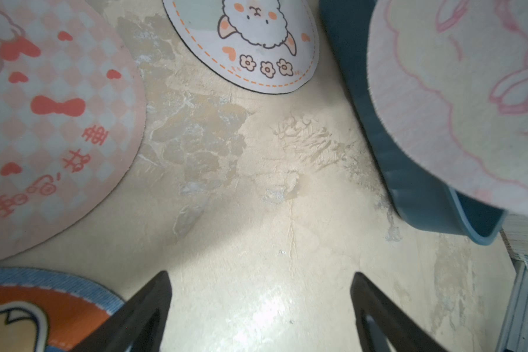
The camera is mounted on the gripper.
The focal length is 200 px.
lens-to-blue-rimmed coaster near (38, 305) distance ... 0.102 meters.
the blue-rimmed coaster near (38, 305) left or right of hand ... Left.
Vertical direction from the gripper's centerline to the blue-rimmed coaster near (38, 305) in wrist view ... Down.
